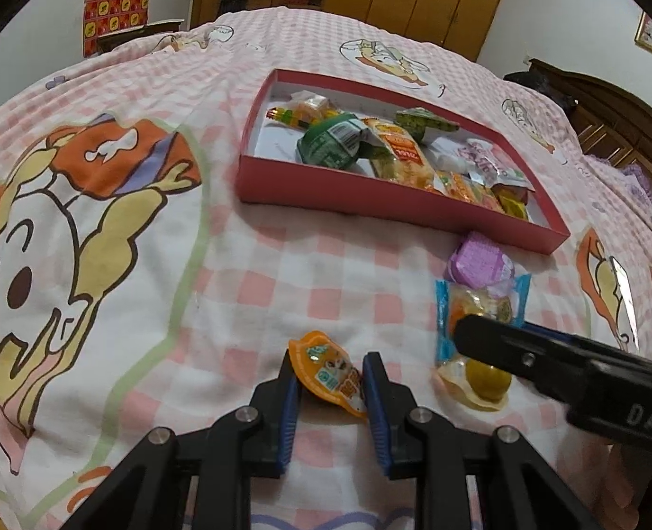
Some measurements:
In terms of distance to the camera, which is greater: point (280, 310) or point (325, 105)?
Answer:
point (325, 105)
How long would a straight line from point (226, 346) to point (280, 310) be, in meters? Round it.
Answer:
0.03
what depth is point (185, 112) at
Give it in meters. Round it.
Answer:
0.21
